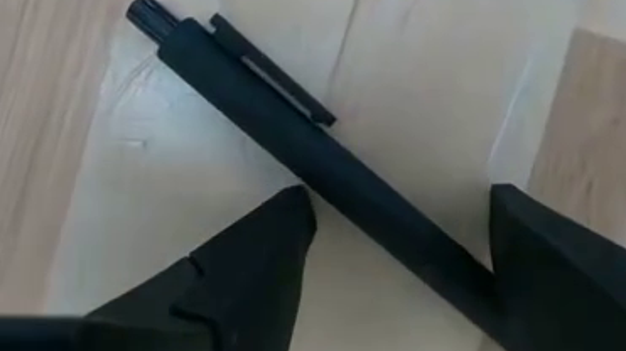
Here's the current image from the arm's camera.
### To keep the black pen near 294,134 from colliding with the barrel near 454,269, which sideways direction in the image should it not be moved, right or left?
right

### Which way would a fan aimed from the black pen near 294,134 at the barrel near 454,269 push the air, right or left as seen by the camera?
right

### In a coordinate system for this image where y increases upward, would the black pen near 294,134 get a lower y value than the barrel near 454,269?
no

